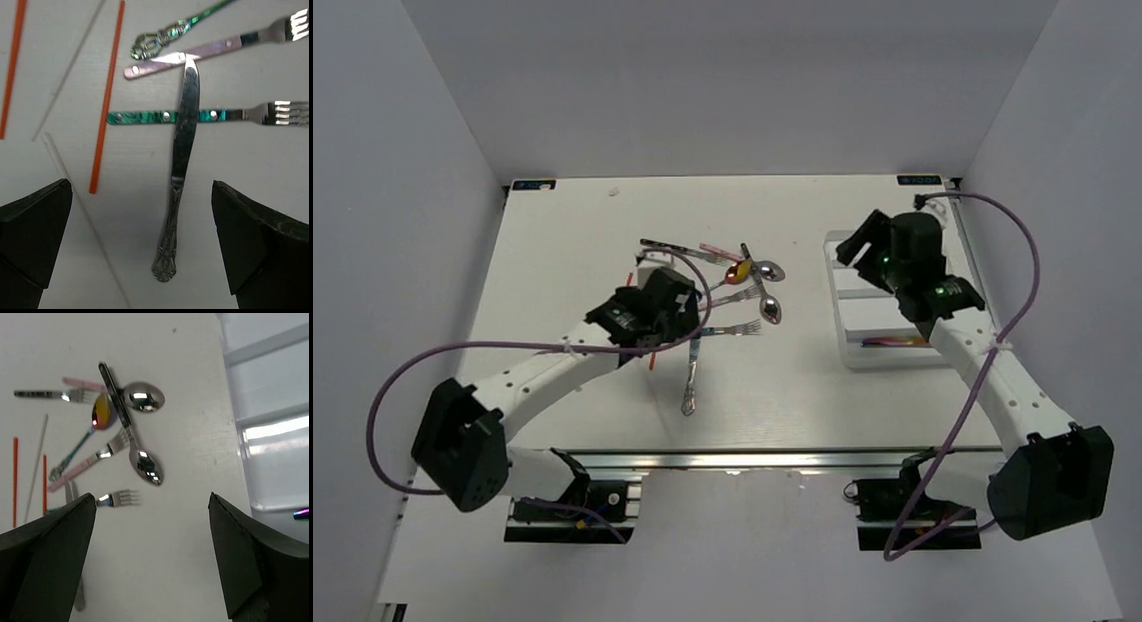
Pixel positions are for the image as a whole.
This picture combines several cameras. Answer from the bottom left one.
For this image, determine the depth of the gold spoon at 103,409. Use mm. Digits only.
386
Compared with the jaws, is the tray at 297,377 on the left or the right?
right
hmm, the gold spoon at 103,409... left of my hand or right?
left
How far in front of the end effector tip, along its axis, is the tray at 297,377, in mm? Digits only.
179
